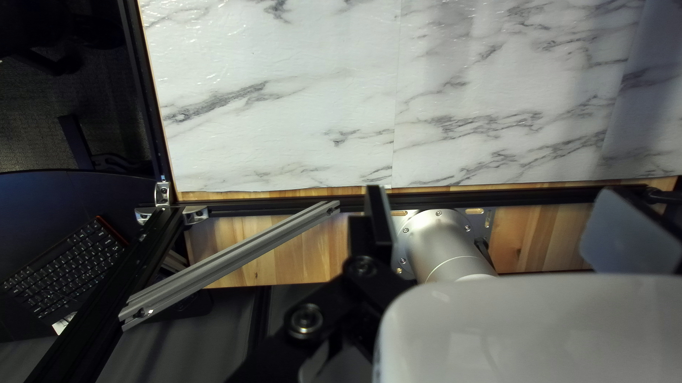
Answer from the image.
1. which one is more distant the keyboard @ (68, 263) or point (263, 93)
the keyboard @ (68, 263)
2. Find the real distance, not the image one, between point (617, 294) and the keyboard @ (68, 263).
~92.0 cm
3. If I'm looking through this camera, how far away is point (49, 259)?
~76.0 cm
